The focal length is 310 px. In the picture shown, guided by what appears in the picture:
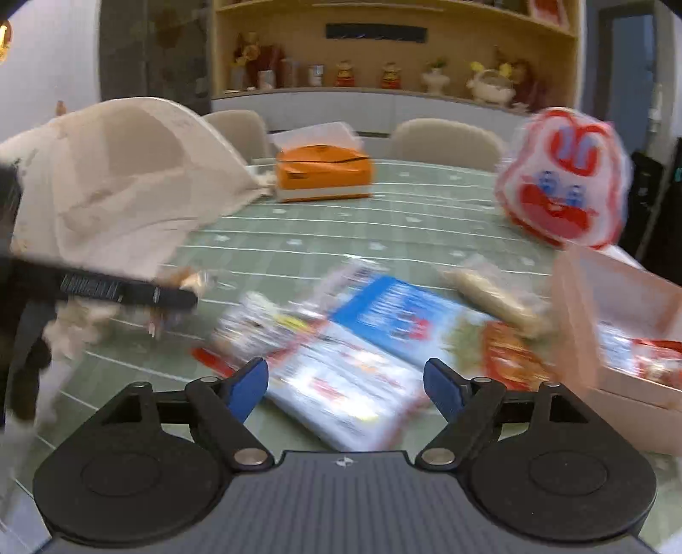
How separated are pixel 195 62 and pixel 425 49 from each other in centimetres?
119.1

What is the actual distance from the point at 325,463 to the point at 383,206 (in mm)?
477

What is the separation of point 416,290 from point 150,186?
46.8 cm

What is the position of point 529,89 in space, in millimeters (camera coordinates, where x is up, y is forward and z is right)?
(997, 1172, 930)

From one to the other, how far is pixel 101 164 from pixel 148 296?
40.9 cm

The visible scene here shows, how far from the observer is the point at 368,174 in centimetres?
49.7

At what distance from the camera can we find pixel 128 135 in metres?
0.401

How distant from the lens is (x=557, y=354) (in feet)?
0.723

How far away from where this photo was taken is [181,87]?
132.0 centimetres

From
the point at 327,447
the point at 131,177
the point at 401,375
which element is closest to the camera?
the point at 327,447

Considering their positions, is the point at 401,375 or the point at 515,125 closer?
the point at 401,375

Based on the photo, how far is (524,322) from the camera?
0.818ft

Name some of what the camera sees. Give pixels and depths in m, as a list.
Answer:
- pink box (617, 321): 0.270 m
- long beige bar (490, 294): 0.277 m
- white snack packet (341, 388): 0.196 m
- red packet (507, 358): 0.212 m
- blue packet (401, 320): 0.255 m
- cake (188, 279): 0.235 m

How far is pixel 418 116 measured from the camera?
3.871 ft

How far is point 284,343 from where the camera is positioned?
0.238 metres

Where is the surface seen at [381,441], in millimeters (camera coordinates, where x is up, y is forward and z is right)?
(-90, 170, 21)

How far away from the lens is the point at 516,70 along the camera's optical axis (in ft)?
3.676

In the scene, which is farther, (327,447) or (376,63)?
(376,63)
